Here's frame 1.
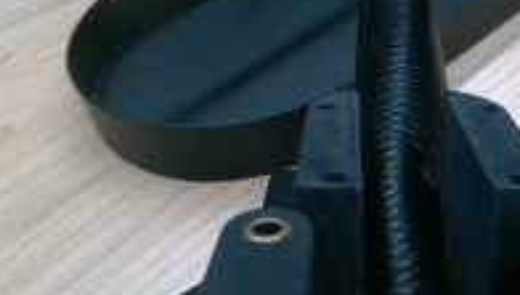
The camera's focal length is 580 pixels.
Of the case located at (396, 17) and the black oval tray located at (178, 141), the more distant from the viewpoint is the black oval tray.
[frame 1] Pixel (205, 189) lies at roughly 24.1 centimetres from the camera.
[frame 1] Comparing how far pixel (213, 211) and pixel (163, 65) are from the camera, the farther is pixel (163, 65).
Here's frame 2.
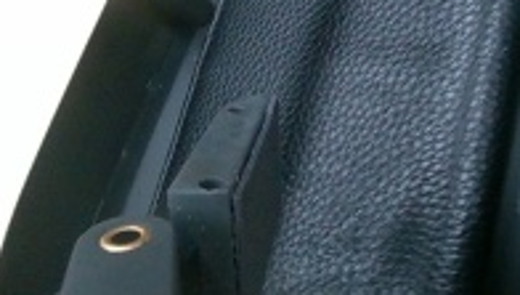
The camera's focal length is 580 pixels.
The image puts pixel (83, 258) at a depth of 6.9 centimetres.
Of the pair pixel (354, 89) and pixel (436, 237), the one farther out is pixel (354, 89).
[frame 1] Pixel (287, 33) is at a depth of 30.8 centimetres.
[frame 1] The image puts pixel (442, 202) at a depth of 9.5 centimetres.
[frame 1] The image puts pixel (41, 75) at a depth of 31.8 centimetres.
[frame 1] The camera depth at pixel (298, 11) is 32.1 centimetres.
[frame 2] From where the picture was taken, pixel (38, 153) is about 18.4 centimetres away.
